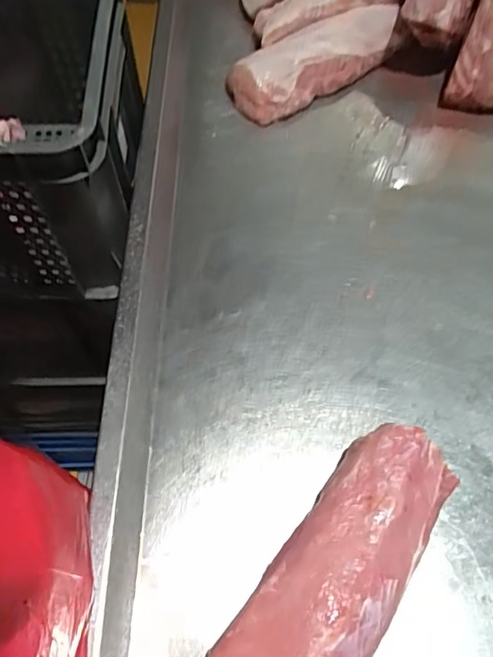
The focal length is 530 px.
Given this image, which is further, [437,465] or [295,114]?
[295,114]

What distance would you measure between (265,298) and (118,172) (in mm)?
232

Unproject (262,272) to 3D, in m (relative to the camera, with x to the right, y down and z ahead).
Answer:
(0.021, -0.067, 0.712)

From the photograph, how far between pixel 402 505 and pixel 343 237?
40.0 cm

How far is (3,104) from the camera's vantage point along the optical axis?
907 mm

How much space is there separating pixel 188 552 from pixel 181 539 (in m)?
0.014

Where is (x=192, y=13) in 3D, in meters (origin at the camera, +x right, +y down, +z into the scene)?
(-0.092, -0.535, 1.052)

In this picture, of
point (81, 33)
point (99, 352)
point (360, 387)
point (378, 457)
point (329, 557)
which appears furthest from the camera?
point (99, 352)

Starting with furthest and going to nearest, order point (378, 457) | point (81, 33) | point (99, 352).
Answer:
point (99, 352) > point (81, 33) > point (378, 457)

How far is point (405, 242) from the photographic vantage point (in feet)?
2.435

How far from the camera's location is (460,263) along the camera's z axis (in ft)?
2.309

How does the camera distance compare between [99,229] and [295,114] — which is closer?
[99,229]

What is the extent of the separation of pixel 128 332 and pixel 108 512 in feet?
0.703

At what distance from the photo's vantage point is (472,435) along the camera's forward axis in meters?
0.565

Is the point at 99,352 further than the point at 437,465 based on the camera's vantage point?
Yes

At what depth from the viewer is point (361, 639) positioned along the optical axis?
1.320 ft

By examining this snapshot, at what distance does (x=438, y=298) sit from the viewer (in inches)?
26.61

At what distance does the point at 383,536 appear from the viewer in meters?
0.448

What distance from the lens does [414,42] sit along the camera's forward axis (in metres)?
0.930

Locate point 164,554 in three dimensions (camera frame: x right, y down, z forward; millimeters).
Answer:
(-82, 226, 497)

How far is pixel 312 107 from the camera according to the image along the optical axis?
0.888m

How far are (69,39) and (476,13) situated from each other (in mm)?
588

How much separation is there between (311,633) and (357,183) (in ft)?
2.009
